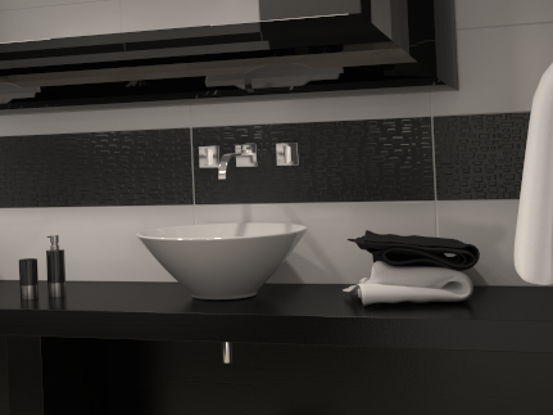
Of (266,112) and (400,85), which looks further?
(266,112)

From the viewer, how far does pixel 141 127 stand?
163 inches

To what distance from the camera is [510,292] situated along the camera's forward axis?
12.0 ft

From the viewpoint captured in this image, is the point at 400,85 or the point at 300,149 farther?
the point at 300,149

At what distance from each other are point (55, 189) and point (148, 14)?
33.1 inches

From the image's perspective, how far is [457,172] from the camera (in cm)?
381

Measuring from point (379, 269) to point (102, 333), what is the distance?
867 mm

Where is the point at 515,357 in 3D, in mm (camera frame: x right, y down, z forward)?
(724, 455, 3624)

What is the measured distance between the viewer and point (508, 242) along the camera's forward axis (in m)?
3.78

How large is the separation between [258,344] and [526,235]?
279cm

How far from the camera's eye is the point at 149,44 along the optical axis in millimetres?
3831

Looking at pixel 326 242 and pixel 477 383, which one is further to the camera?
pixel 326 242

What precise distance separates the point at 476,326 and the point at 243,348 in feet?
3.21

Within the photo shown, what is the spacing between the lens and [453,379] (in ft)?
12.1

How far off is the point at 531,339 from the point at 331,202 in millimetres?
1017

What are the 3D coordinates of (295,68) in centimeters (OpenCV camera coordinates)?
(6, -45, 372)

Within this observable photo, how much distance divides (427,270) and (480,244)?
410mm

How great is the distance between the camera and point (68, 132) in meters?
4.23

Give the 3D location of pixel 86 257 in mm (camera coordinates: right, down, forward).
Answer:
(-712, 189, 4242)

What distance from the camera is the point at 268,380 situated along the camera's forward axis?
387 cm

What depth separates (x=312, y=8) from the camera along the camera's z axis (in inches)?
144
